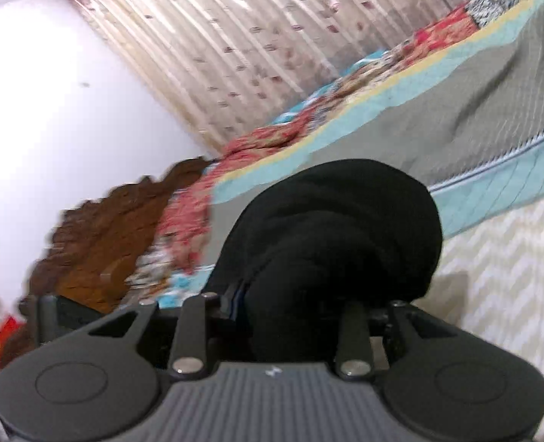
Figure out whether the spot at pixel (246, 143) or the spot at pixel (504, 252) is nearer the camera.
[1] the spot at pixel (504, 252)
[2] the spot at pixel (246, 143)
[1]

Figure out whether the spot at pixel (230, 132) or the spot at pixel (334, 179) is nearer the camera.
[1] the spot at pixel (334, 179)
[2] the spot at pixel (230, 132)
[1]

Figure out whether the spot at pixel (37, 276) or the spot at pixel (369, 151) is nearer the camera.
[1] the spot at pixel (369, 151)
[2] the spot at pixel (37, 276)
[1]

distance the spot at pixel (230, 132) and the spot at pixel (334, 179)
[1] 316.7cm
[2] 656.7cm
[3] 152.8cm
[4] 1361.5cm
[3]

